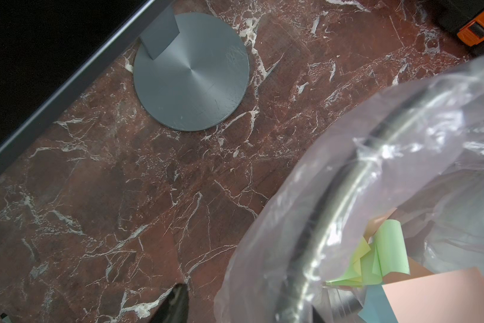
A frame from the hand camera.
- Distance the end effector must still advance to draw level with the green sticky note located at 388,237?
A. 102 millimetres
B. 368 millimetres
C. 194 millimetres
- A
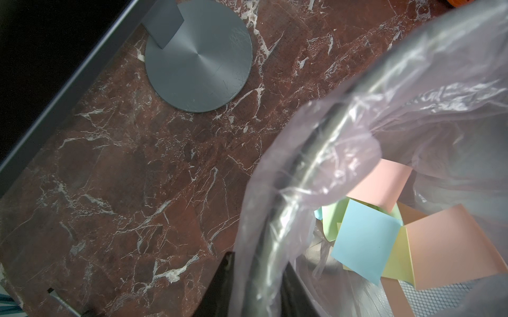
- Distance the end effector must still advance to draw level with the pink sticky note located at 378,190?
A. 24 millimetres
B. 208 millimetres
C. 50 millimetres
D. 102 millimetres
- D
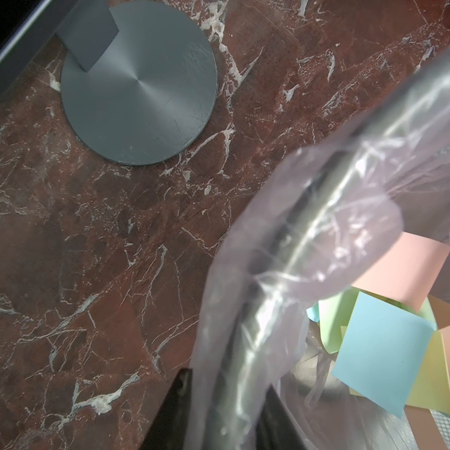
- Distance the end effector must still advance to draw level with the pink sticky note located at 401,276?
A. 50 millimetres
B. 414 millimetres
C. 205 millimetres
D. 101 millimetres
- D
